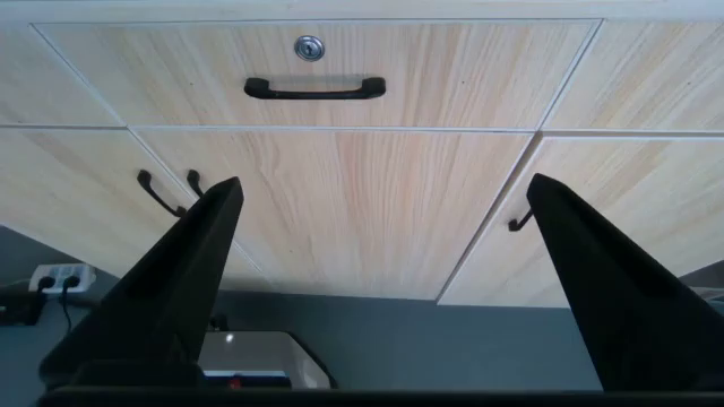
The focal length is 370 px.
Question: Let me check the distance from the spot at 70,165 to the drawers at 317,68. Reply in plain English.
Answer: The segment joining the spot at 70,165 and the drawers at 317,68 has a length of 39.7 cm.

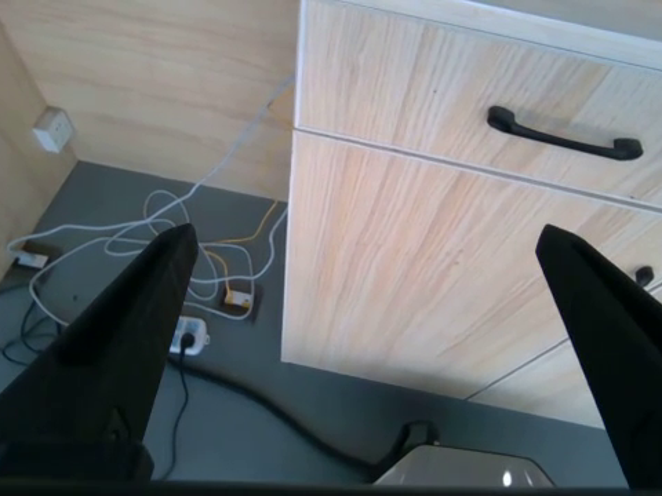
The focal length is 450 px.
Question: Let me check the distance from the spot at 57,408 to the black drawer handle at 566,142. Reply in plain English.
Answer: The segment joining the spot at 57,408 and the black drawer handle at 566,142 has a length of 38.1 cm.

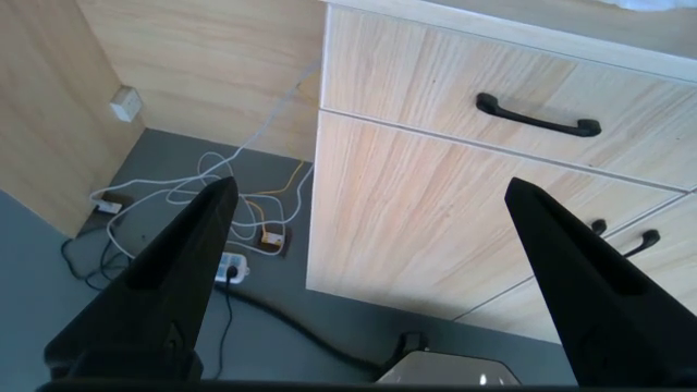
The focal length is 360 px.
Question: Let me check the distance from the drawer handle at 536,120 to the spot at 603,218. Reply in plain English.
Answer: The segment joining the drawer handle at 536,120 and the spot at 603,218 has a length of 24.3 cm.

